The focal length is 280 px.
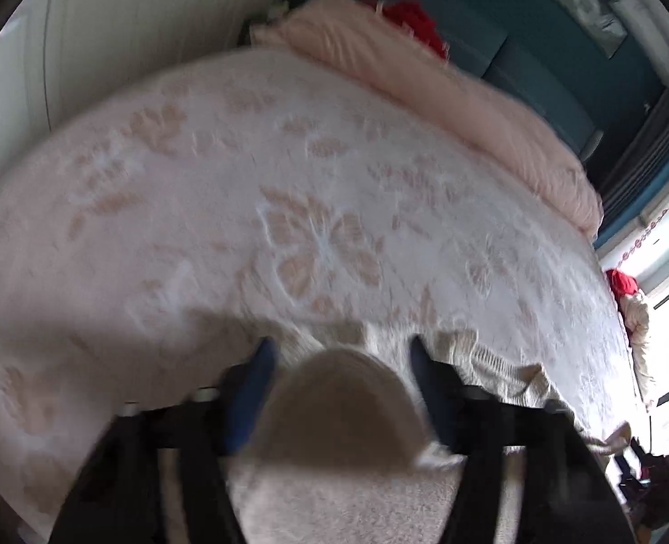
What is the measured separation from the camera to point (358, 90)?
0.60 m

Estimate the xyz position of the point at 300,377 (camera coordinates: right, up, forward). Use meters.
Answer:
(-0.023, -0.071, 0.176)

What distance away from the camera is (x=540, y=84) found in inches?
41.23

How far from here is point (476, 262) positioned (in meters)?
0.36

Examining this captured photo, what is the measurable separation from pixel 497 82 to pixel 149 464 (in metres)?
1.89

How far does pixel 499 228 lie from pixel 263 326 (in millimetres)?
479

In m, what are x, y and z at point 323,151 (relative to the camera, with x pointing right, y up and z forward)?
(-0.016, 0.165, 0.355)

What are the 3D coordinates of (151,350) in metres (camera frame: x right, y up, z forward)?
(-0.123, -0.053, 0.150)

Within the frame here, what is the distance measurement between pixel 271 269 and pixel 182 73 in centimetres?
43.5

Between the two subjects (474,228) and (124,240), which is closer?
(124,240)

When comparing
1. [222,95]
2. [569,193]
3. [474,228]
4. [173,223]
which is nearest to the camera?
[173,223]

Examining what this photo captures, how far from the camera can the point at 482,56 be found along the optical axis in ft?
3.48

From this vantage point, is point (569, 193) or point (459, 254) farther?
point (569, 193)

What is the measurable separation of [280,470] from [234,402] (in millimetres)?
107

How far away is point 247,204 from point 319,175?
11.0 cm

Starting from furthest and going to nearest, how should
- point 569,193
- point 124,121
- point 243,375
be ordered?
point 569,193 → point 124,121 → point 243,375

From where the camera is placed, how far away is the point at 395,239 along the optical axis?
31.3 cm

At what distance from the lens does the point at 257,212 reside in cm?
25.2

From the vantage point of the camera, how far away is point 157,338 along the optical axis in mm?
156

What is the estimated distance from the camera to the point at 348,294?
24.5 cm

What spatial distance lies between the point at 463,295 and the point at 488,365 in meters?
0.09

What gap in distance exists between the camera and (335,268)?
0.26 meters

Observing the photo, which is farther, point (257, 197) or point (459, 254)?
point (459, 254)
